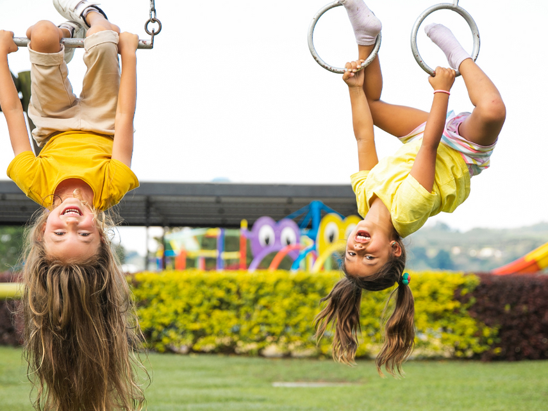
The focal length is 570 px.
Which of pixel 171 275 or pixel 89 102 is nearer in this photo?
pixel 89 102

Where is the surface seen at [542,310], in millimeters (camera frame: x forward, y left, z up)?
(7856, -3669, -1428)

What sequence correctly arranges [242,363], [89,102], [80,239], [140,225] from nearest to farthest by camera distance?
1. [80,239]
2. [89,102]
3. [242,363]
4. [140,225]

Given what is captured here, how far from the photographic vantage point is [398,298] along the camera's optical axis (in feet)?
10.5

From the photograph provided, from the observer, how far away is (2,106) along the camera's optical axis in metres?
2.55

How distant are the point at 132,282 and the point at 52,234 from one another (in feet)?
19.1

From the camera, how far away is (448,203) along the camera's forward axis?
9.02 ft

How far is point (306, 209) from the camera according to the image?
12.5 metres

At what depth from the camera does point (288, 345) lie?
7.77 metres

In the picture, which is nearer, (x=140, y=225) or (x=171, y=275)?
(x=171, y=275)

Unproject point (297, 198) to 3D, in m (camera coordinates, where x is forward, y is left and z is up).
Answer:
(12.03, -0.49, 0.15)

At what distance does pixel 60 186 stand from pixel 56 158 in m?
0.17

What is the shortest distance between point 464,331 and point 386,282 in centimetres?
535

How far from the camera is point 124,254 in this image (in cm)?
355

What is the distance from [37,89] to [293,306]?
18.2ft

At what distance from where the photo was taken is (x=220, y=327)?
25.7ft

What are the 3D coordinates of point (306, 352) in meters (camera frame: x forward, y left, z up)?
(7.88, -0.45, -2.04)

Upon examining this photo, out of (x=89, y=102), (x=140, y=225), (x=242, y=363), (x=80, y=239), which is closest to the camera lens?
(x=80, y=239)

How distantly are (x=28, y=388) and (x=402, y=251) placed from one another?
175 inches

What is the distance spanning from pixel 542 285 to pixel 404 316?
18.6ft

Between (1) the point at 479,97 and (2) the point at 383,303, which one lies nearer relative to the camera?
(1) the point at 479,97

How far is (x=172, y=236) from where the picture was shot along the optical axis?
887 inches

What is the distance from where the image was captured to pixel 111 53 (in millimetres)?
2633
